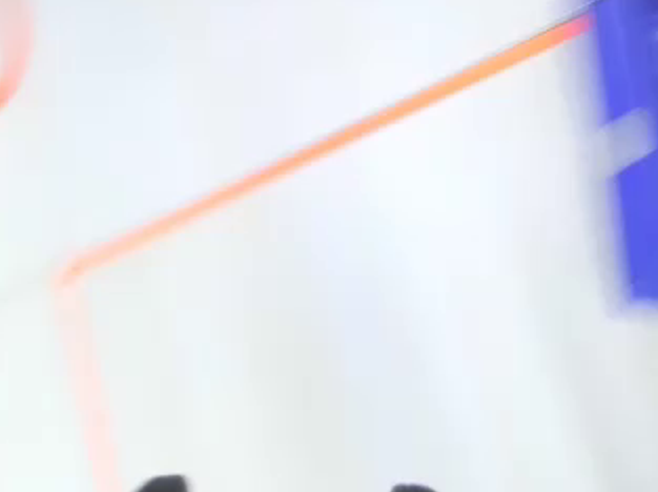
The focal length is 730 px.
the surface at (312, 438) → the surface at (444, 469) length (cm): 6
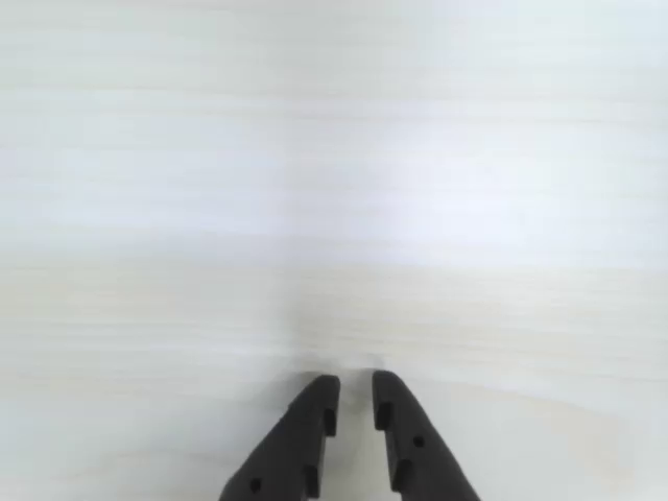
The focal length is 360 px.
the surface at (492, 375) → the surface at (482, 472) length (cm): 3
